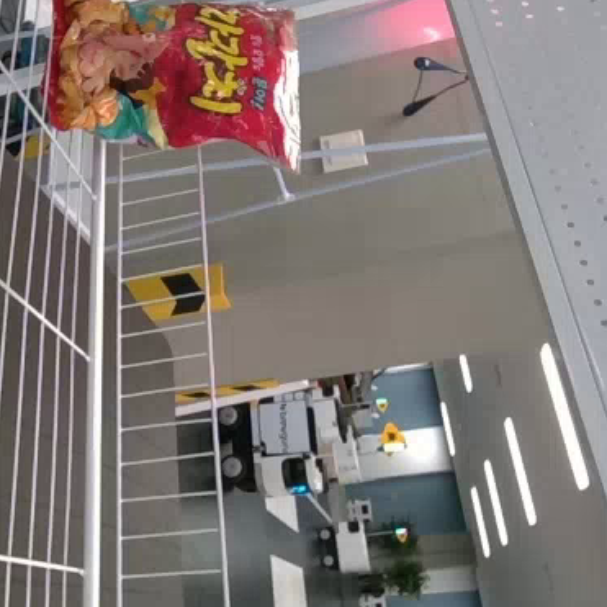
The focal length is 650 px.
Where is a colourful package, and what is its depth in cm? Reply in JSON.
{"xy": [184, 76], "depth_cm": 52.7}
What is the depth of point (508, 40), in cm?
54.7
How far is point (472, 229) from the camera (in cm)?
157.4
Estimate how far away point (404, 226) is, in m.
1.625
